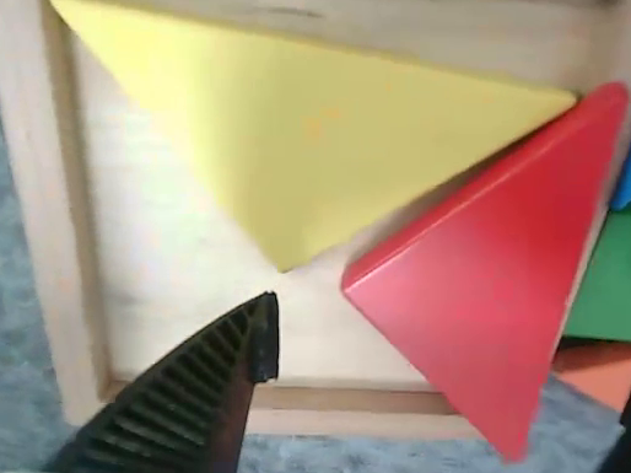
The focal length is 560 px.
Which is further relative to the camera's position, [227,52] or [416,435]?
[416,435]

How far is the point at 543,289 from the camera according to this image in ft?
0.411

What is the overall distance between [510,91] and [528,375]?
6.9 centimetres

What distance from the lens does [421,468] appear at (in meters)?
0.179

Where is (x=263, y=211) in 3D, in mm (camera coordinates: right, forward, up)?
(-12, 124, 5)

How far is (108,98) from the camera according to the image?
114 millimetres

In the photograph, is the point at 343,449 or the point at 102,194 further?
the point at 343,449

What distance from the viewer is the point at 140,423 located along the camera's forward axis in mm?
87

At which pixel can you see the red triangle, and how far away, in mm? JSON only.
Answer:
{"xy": [483, 299], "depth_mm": 127}

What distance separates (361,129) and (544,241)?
46 mm

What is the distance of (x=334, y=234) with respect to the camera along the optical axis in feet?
0.413

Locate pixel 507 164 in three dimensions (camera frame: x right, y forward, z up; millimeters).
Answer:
(39, 114, 15)

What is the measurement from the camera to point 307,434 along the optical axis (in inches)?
6.74

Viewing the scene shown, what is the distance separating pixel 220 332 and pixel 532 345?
73mm

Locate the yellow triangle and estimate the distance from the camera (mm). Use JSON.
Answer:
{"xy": [298, 140], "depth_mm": 114}

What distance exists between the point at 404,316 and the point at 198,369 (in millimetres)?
52

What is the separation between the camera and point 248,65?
0.350 feet

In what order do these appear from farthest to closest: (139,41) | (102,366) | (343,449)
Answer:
1. (343,449)
2. (102,366)
3. (139,41)

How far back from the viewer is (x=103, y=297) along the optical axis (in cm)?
14.0
